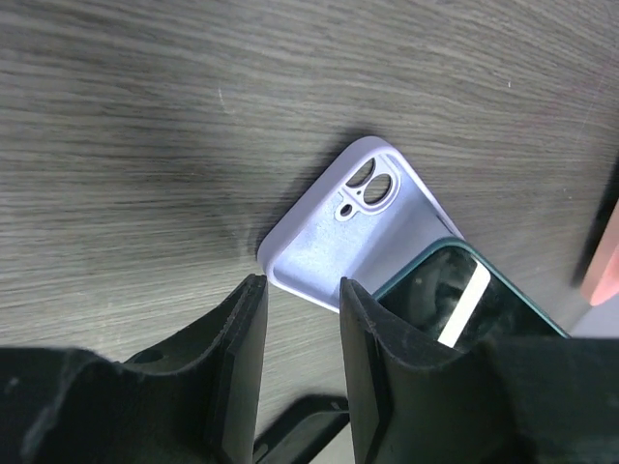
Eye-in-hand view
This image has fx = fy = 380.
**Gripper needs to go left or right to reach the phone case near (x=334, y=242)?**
Right

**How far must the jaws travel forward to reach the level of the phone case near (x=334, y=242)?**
Roughly 2.9 centimeters

